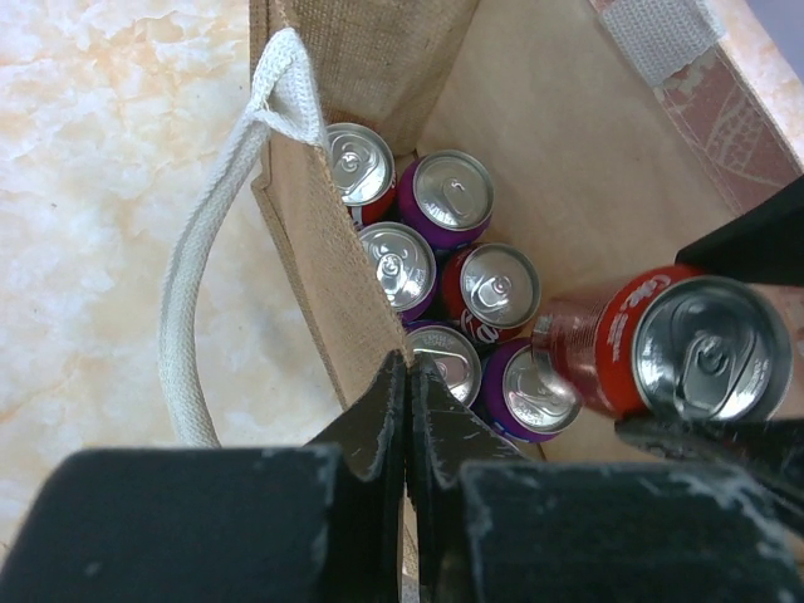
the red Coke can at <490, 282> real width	6.0 cm
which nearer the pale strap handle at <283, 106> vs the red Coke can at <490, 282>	The pale strap handle
